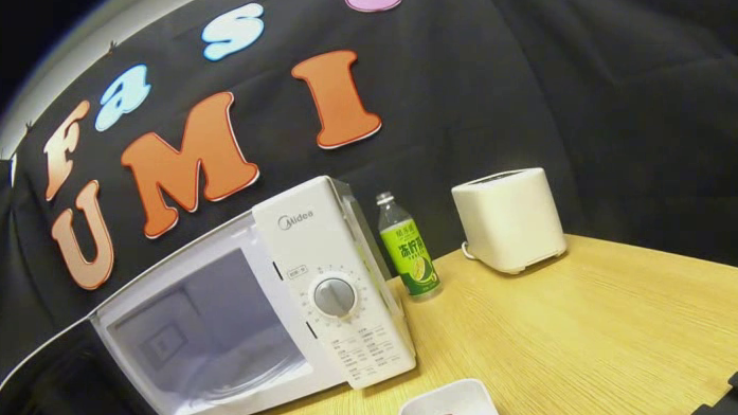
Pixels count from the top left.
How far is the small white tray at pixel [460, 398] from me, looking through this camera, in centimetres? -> Roughly 20.6 centimetres.
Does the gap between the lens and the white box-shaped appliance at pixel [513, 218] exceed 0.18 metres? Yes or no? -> Yes
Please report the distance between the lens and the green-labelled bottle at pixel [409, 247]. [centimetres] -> Close to 53.7 centimetres.
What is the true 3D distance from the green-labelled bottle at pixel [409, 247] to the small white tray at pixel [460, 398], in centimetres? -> About 34.3 centimetres apart.
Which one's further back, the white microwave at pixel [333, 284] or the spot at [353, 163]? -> The spot at [353, 163] is the more distant one.
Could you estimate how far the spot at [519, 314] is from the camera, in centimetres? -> Somewhere near 35.0 centimetres.
